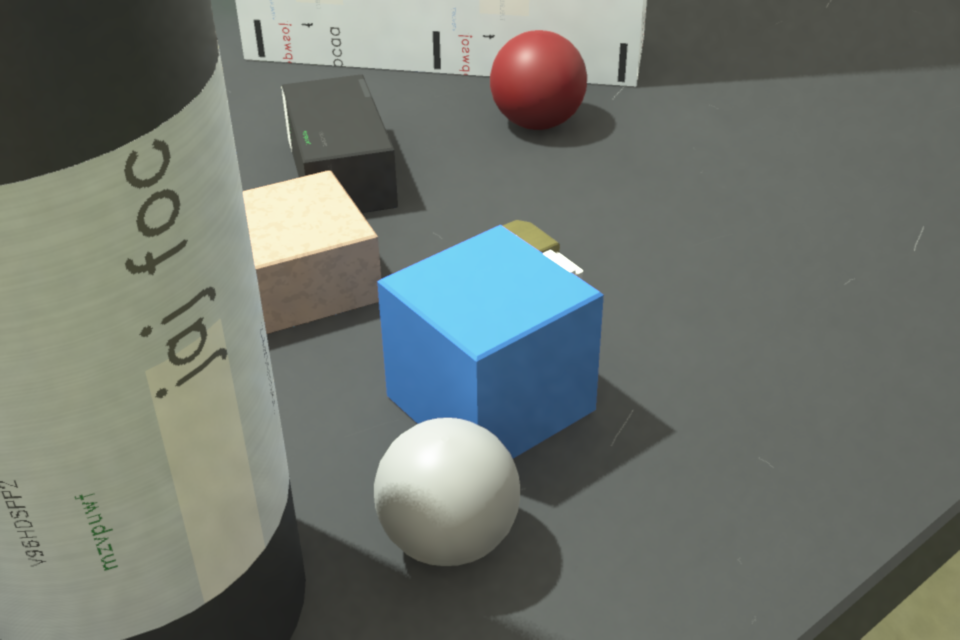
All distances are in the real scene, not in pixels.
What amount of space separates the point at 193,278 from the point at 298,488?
0.137 meters

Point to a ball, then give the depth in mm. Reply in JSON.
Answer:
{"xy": [538, 79], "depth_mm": 478}

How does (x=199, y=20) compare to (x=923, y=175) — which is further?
(x=923, y=175)

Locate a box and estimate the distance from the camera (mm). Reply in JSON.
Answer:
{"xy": [342, 138], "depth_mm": 448}

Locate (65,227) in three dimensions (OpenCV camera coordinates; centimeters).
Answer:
(-6.9, -1.5, 18.9)

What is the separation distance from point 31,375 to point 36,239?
0.092ft

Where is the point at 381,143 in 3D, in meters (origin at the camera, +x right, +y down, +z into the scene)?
(-0.038, -0.069, 0.445)

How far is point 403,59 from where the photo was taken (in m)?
0.551

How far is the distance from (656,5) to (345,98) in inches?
8.67

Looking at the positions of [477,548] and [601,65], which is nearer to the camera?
[477,548]

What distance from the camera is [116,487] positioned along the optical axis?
8.84 inches

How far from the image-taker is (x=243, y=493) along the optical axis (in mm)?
254

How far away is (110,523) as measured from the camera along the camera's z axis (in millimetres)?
229

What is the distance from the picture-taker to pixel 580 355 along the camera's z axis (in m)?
0.342

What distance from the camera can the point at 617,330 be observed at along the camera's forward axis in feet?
1.300

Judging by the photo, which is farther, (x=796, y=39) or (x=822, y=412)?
(x=796, y=39)

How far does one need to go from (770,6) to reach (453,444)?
408 millimetres

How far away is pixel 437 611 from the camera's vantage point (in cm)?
30.4

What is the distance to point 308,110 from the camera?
1.531 ft
